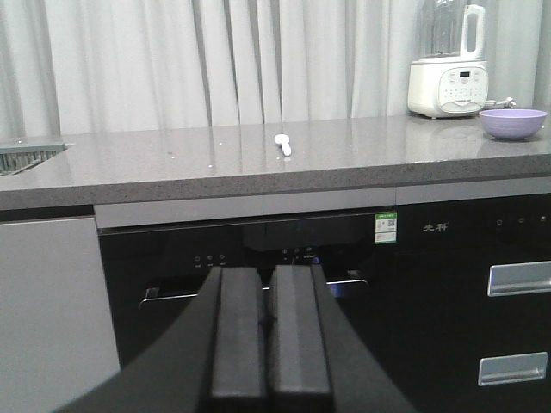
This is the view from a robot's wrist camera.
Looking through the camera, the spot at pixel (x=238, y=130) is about 131.4cm away.
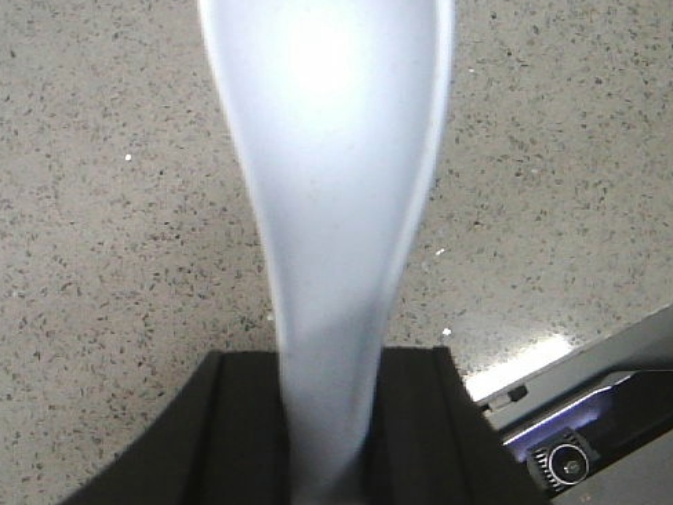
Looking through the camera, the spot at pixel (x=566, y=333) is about 28.7cm away.
